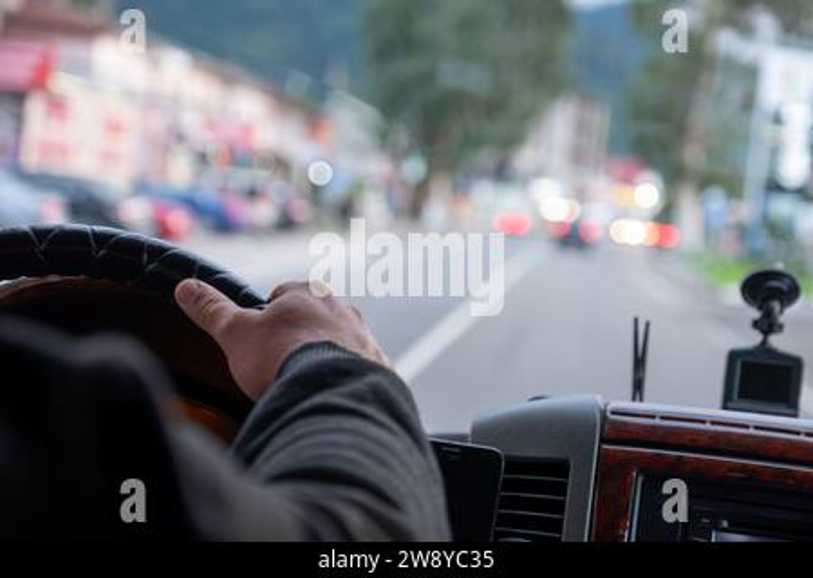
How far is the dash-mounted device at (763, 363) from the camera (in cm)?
290.4
